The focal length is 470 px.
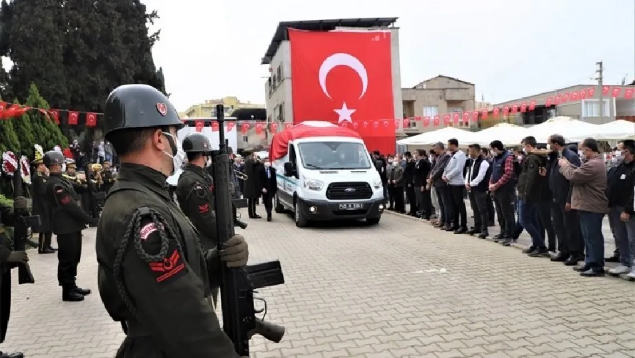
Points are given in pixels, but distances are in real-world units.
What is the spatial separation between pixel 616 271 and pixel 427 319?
10.7ft

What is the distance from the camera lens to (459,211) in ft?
35.6

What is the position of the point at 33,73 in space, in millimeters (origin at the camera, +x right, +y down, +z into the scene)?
(-16395, -6109, 27328)

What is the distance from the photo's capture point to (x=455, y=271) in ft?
23.6

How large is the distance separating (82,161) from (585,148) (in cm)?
2527

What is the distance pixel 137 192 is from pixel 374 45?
1113 inches

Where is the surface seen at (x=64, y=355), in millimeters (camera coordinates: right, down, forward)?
(-2414, 1686, 4516)

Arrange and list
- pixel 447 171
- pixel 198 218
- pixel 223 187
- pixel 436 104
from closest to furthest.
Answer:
1. pixel 223 187
2. pixel 198 218
3. pixel 447 171
4. pixel 436 104

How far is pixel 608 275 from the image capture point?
6.65 metres

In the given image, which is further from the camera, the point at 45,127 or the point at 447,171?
the point at 45,127

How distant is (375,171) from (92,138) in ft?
80.5

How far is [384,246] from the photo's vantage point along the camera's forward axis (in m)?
9.41

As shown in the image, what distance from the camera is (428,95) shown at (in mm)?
48344

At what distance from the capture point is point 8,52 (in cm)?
2889

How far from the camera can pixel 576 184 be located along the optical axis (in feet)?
22.5

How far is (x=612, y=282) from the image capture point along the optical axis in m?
6.32

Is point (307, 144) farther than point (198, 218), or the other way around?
point (307, 144)

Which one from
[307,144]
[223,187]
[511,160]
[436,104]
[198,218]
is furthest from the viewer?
[436,104]

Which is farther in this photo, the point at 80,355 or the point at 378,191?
the point at 378,191

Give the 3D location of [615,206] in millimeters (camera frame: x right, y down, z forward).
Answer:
(4192, 386, 6652)

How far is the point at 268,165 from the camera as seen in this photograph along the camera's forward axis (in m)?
20.5

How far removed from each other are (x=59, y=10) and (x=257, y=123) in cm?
1416

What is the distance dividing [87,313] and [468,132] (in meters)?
15.4
